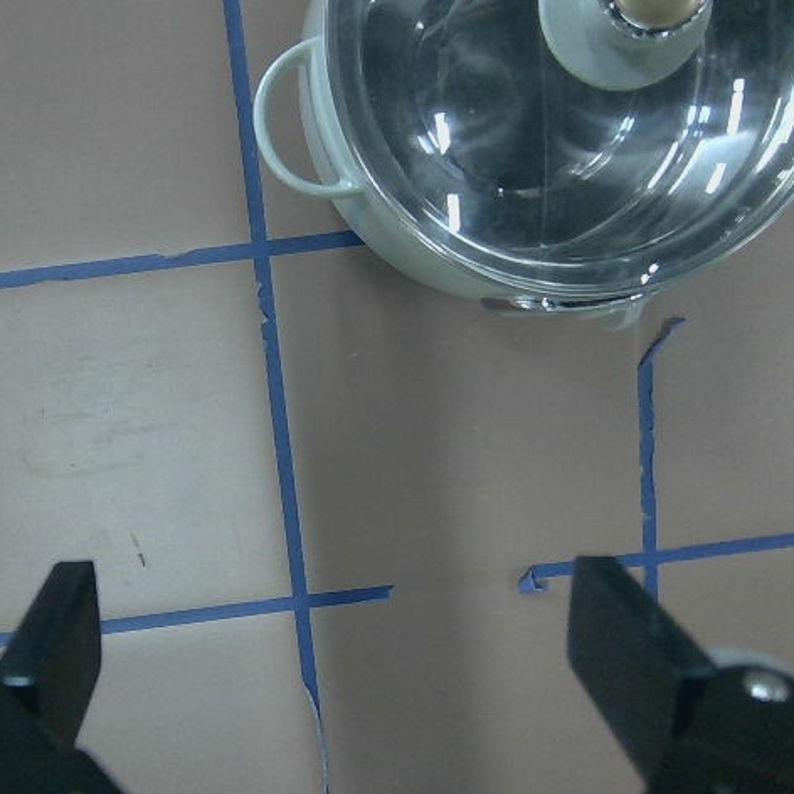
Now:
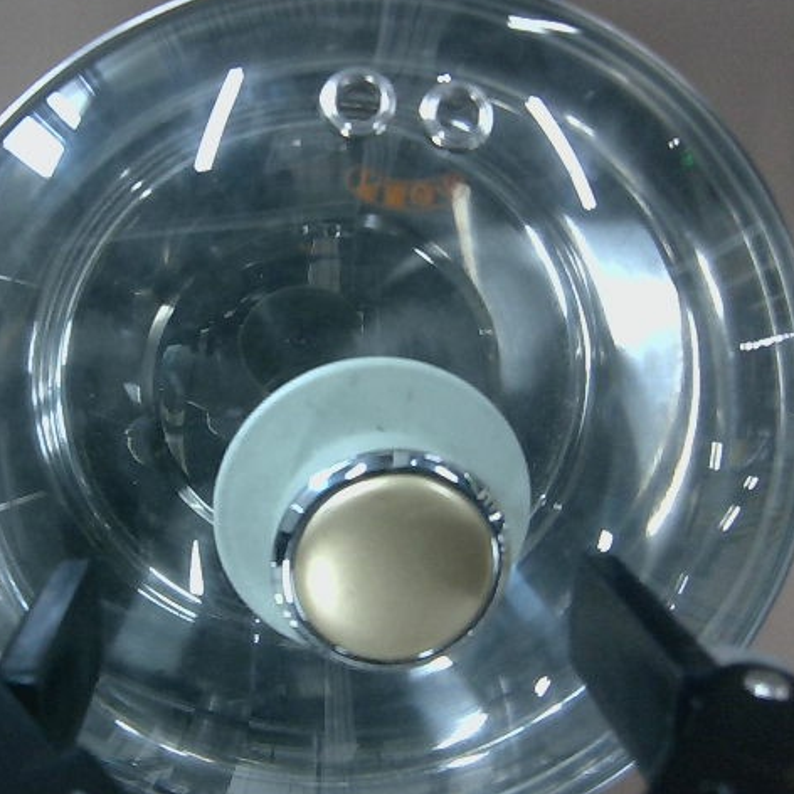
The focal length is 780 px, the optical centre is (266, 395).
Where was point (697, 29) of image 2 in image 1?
out of view
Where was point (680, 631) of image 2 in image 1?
on the gripper
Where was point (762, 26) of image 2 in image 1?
out of view
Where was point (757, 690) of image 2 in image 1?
on the gripper
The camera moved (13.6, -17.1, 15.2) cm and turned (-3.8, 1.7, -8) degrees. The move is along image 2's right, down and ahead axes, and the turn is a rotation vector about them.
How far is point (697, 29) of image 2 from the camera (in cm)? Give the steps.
Match in image 1: out of view, so can't triangulate
Depth ≈ 31.0 cm
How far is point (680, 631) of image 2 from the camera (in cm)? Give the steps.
Match in image 1: it moves with the camera, so can't triangulate
Depth ≈ 11.3 cm
